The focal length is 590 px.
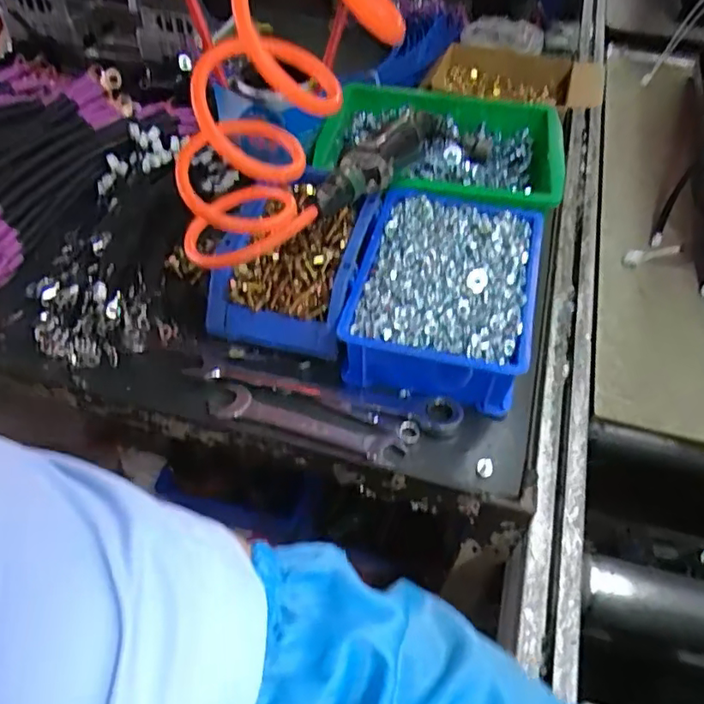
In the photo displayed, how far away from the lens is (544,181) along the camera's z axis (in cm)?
58.3

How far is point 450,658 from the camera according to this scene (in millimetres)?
228

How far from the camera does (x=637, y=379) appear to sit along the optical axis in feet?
1.71

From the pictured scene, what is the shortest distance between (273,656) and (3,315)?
0.47m

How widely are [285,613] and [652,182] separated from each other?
2.310 feet

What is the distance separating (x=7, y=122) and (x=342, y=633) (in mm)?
659

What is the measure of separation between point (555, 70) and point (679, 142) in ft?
0.64

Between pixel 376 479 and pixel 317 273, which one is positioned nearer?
pixel 376 479

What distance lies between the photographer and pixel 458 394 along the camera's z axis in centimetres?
47.9

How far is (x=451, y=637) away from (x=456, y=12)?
2.976 feet

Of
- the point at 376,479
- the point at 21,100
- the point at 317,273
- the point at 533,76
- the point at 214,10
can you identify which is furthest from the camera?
the point at 533,76

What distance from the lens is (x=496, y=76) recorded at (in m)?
0.79

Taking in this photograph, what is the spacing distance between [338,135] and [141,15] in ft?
1.10

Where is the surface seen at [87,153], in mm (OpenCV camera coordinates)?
(-283, -213, 644)

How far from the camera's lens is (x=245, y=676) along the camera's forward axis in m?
0.19

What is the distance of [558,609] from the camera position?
0.40 m

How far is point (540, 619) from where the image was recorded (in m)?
0.40

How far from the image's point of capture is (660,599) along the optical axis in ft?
1.37

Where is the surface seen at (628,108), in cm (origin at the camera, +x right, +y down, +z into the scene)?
(38.1, -33.4, 80.0)

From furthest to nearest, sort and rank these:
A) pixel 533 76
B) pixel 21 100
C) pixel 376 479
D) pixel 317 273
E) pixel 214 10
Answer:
pixel 533 76 > pixel 214 10 > pixel 21 100 > pixel 317 273 > pixel 376 479

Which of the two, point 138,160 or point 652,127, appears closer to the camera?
point 138,160

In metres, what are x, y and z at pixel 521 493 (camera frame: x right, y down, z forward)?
(0.126, 0.105, 0.434)

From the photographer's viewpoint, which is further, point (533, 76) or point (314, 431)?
point (533, 76)
